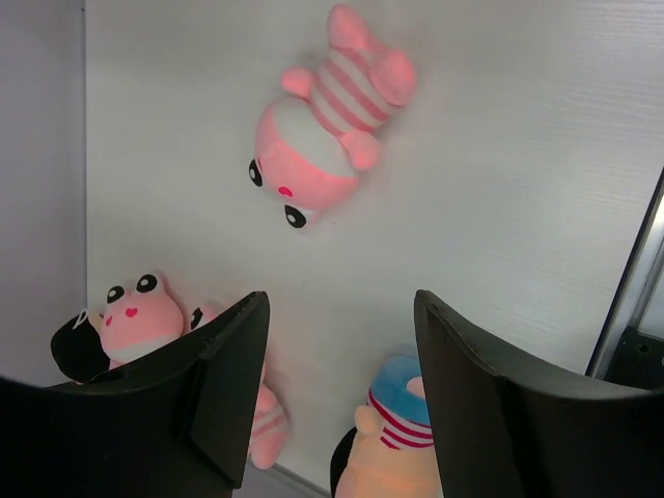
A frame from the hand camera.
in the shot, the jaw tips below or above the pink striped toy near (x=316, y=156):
Below
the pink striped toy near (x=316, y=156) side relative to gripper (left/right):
Left
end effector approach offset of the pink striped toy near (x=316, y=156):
21.5 centimetres
